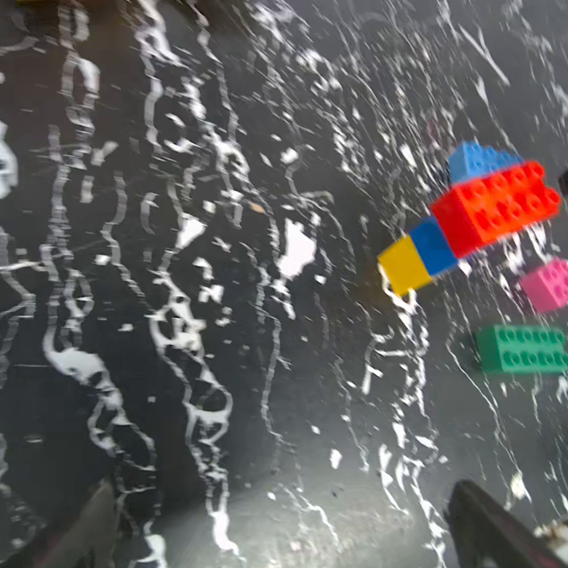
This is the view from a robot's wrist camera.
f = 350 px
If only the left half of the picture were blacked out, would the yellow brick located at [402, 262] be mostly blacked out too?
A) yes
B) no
B) no
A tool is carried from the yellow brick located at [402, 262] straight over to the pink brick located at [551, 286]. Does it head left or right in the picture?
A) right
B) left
A) right
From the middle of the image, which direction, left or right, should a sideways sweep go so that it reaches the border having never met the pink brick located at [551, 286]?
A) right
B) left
B) left
